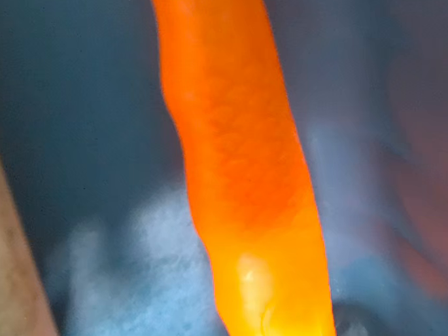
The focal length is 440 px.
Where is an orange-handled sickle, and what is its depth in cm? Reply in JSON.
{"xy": [251, 195], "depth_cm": 8.8}
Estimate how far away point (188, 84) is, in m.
0.077
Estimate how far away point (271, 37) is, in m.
0.081
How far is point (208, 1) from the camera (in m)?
0.072
